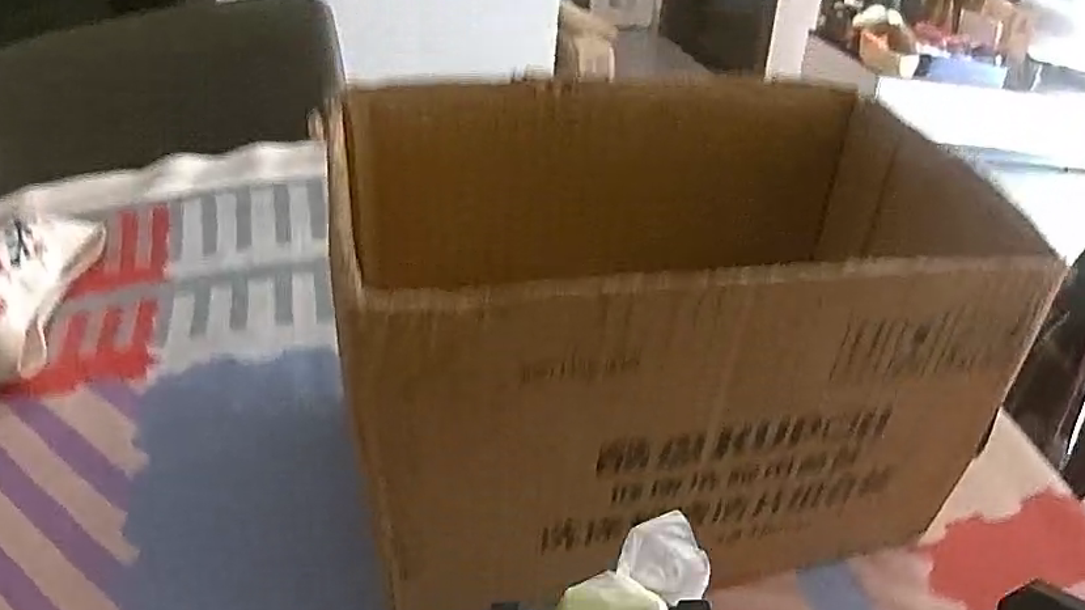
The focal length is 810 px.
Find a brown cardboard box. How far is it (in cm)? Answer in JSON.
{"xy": [749, 304], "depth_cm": 20.6}
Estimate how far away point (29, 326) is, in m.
0.356
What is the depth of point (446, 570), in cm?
25.5
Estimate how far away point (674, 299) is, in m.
0.199
